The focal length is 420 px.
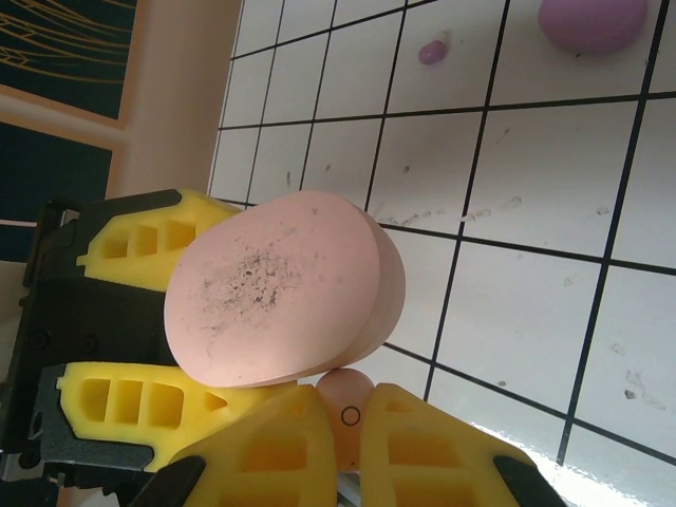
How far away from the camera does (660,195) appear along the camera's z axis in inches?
9.30

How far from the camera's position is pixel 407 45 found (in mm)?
373

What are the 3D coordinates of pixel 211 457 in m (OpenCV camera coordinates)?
(-0.019, 0.030, 0.063)

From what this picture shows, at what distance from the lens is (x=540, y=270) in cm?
27.8

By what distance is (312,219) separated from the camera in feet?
0.289

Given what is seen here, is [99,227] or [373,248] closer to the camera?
[373,248]

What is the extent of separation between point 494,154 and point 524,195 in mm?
40

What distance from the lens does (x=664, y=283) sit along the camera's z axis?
23.1 cm

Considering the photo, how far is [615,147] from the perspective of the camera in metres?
0.254

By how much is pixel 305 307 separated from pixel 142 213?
73 mm

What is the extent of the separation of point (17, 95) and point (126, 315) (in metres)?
0.513

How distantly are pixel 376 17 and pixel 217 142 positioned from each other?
0.297 meters

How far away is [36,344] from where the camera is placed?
0.433 ft

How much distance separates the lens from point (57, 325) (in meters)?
0.136

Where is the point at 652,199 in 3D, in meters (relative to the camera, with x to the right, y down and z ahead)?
(0.182, -0.034, 0.239)

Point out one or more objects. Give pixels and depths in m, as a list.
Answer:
- pink bud (340,402): 0.083 m
- pink case (285,285): 0.086 m
- purple bud (432,52): 0.342 m

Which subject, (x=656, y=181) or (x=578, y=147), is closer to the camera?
(x=656, y=181)

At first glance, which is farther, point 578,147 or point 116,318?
point 578,147
